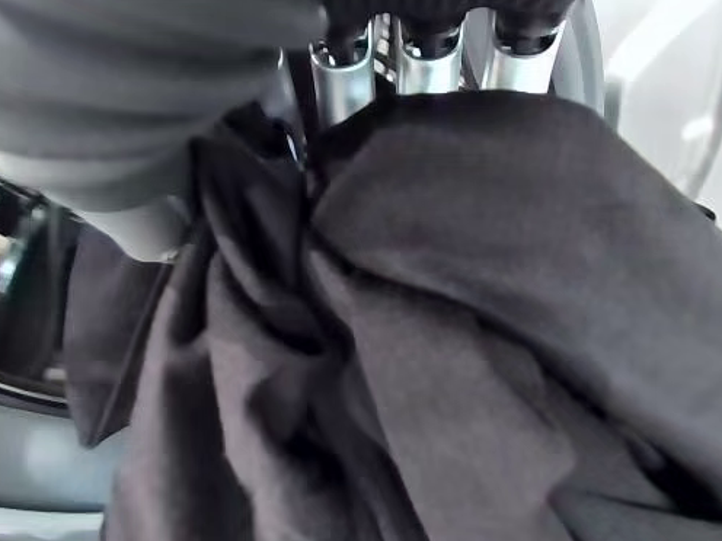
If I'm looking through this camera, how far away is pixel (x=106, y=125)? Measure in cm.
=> 6.5
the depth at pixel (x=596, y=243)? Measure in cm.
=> 7.7
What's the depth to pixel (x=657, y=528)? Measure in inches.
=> 2.7
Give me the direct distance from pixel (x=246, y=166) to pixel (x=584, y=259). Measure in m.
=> 0.066
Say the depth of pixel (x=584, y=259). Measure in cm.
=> 7.7
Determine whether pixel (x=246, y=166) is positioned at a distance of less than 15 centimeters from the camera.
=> yes
